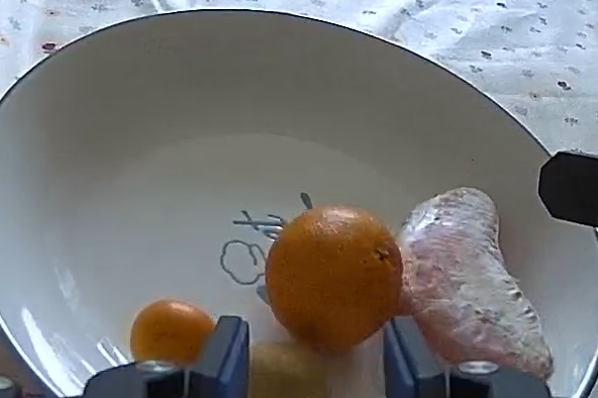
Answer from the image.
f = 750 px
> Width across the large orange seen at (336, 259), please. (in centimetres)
4
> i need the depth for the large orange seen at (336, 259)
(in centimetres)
21
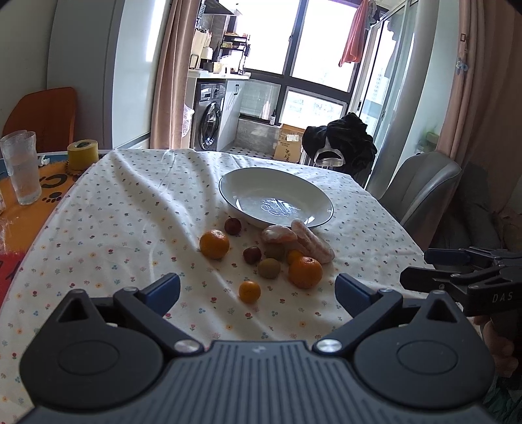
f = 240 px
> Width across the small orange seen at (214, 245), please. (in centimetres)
4
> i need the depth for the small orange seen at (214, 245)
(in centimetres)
30
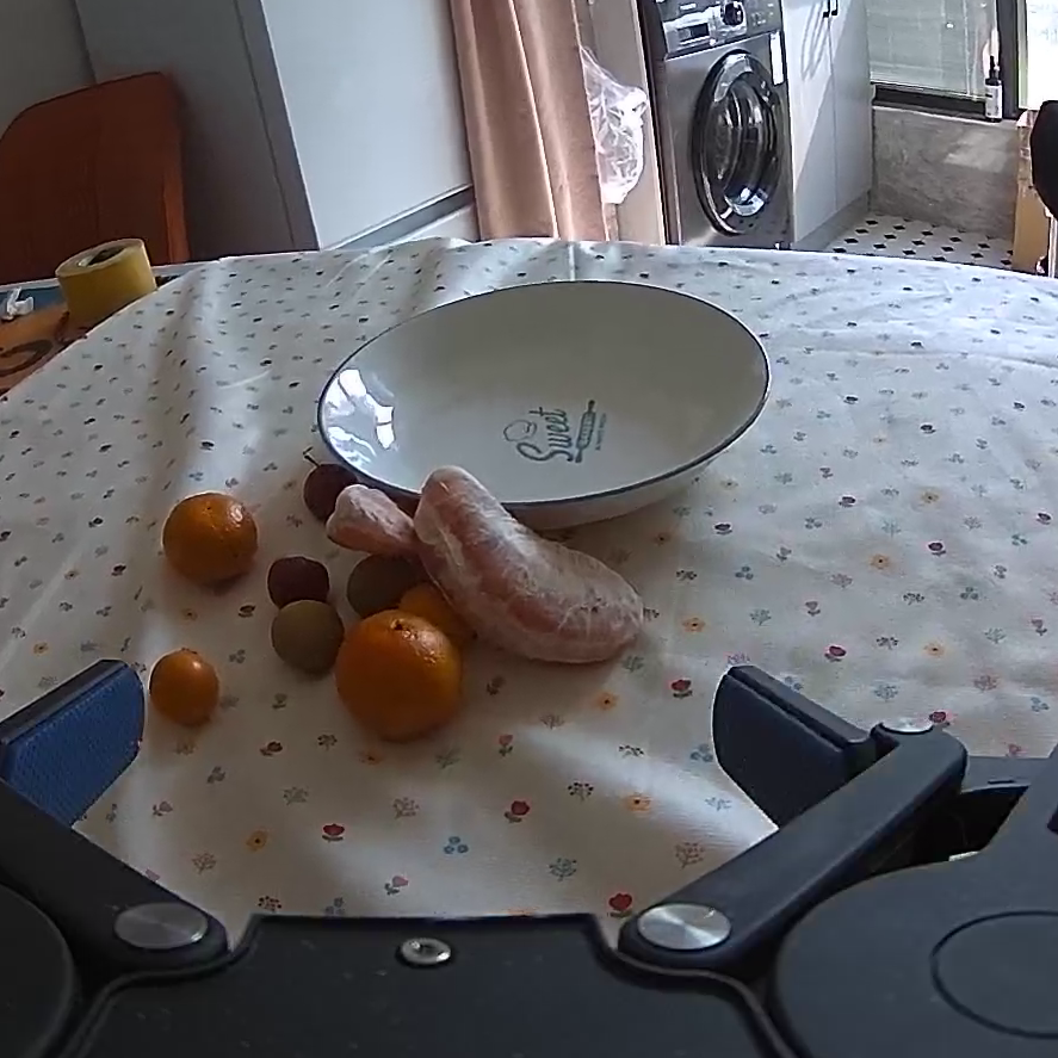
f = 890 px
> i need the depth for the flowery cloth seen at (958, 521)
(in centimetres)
32
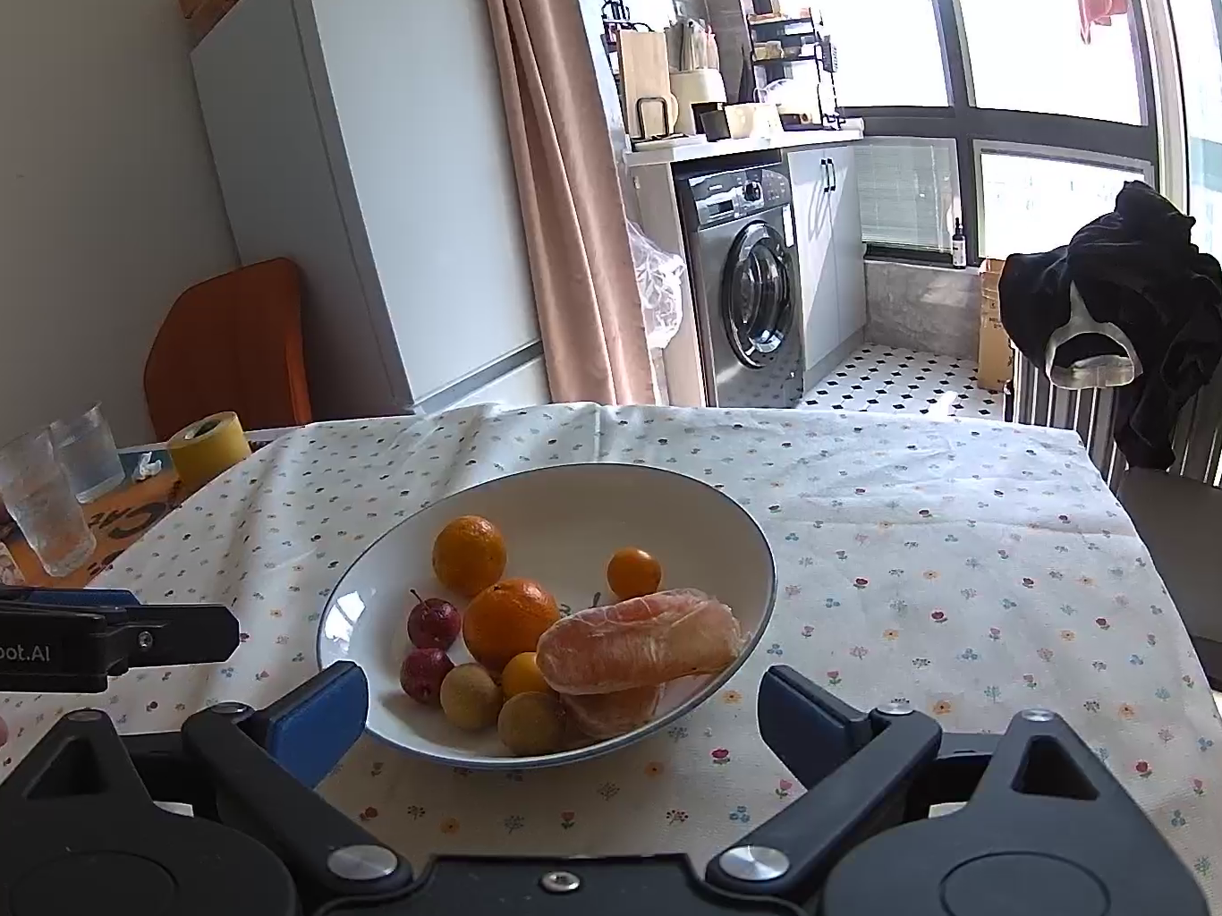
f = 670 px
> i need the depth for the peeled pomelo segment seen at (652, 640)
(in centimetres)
24
